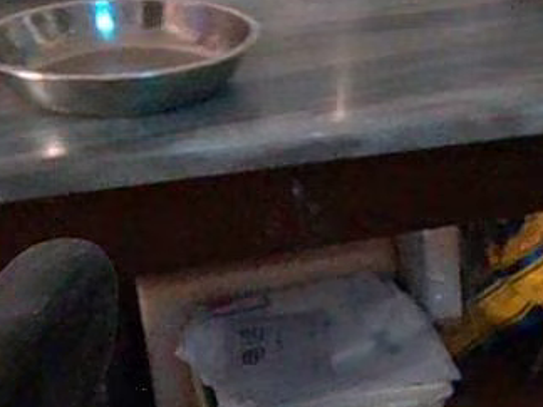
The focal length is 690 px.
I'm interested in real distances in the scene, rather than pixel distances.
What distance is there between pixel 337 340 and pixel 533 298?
0.279m

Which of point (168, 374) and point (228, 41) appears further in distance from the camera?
point (168, 374)

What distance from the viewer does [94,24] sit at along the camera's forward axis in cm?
44.7

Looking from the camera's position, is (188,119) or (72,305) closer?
(72,305)

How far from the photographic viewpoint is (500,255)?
0.935 m

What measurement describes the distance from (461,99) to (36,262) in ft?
1.099

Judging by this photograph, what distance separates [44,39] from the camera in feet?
1.398

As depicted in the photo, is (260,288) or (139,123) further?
(260,288)

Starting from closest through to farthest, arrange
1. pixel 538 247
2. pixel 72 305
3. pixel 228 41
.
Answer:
pixel 72 305 → pixel 228 41 → pixel 538 247

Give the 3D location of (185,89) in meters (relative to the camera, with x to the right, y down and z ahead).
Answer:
(-0.046, -0.061, 0.368)

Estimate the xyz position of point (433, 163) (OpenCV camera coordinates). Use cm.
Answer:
(10.1, -2.5, 41.9)

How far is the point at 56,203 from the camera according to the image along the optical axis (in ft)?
1.188

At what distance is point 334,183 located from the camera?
1.336 feet

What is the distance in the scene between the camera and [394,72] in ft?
1.396

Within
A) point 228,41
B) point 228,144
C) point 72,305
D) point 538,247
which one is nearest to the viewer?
point 72,305

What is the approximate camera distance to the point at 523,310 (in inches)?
36.56

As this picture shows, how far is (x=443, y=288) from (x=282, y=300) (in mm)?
232

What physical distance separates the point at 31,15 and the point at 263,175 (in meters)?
0.180

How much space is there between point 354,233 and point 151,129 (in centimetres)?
15.1

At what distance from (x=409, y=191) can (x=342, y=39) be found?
129 millimetres

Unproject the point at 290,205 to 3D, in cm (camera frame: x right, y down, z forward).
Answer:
(1.2, 0.1, 40.9)

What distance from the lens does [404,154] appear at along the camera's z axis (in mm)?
409

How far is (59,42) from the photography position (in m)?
0.430
